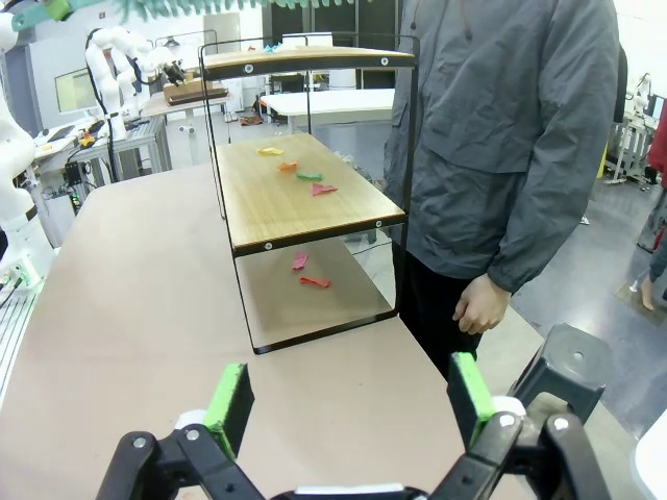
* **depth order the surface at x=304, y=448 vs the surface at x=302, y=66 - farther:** the surface at x=304, y=448
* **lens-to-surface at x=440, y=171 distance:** 58.0 centimeters
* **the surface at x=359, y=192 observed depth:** 48.1 centimeters
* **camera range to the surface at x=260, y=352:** 46.8 centimeters
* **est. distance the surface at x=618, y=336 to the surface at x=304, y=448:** 181.4 centimeters
